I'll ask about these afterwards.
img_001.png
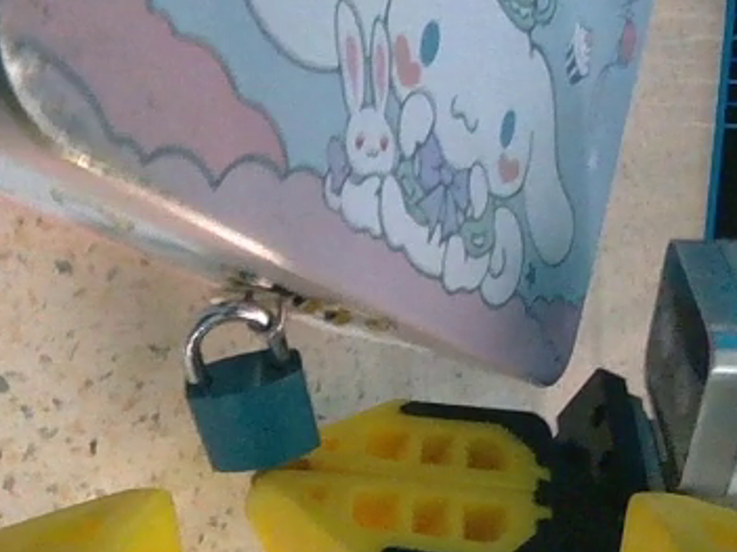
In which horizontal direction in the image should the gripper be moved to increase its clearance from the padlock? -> right
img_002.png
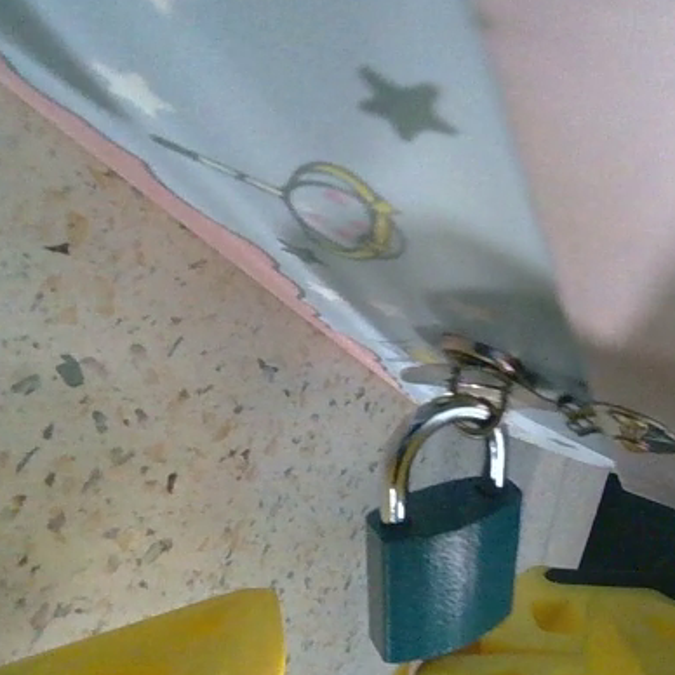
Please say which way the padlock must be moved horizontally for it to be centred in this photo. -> left
